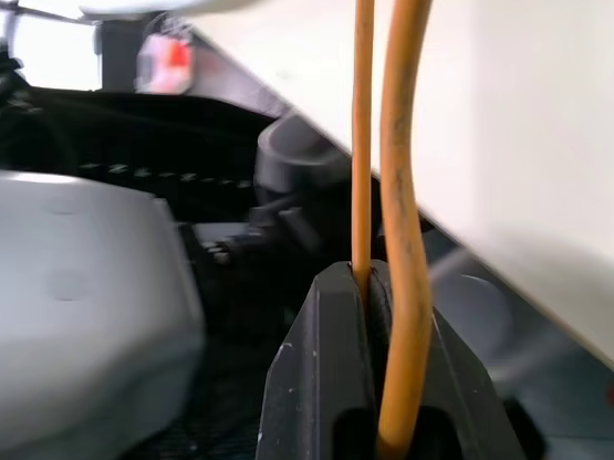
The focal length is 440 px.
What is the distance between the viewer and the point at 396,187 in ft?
0.188

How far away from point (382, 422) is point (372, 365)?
0.45 inches

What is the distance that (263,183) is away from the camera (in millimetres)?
415

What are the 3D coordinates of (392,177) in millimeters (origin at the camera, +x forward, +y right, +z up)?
(57, 11, 7)

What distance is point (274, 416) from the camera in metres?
0.058

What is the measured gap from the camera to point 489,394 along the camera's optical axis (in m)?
0.060

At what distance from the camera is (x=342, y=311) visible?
0.072m

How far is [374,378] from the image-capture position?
66 millimetres

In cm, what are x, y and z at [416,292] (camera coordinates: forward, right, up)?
(5.6, 1.4, -0.8)

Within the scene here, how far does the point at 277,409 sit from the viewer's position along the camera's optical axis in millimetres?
59

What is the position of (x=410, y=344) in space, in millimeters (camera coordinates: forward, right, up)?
(57, 14, -15)

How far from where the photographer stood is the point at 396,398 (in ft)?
0.188

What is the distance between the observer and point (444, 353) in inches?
2.52

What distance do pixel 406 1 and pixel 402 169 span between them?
0.81 inches
